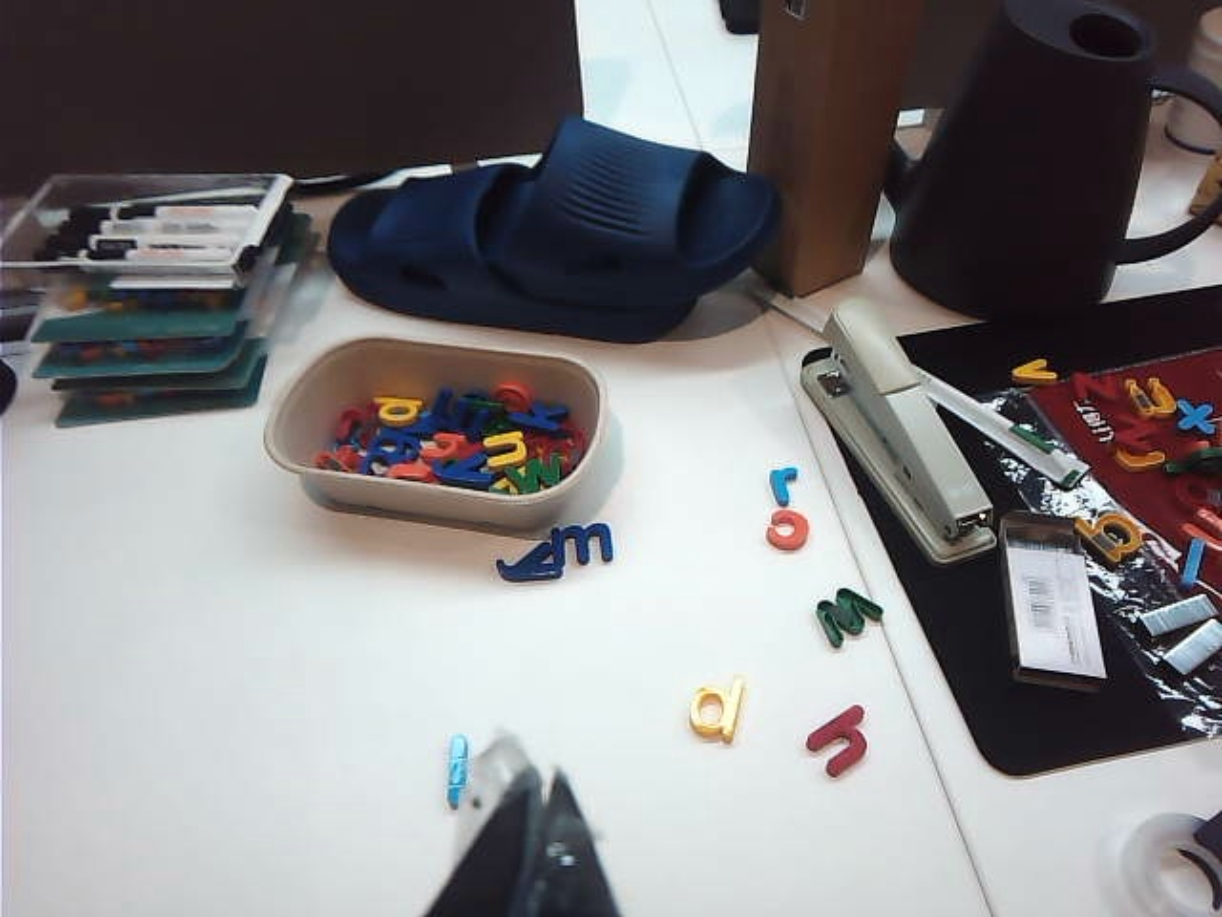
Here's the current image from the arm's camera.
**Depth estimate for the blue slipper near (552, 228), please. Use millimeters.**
543 millimeters

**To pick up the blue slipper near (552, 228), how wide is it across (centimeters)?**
13.3 centimeters

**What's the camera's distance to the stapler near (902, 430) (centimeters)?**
46.6 centimeters

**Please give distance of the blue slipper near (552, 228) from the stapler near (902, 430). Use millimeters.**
245 millimeters

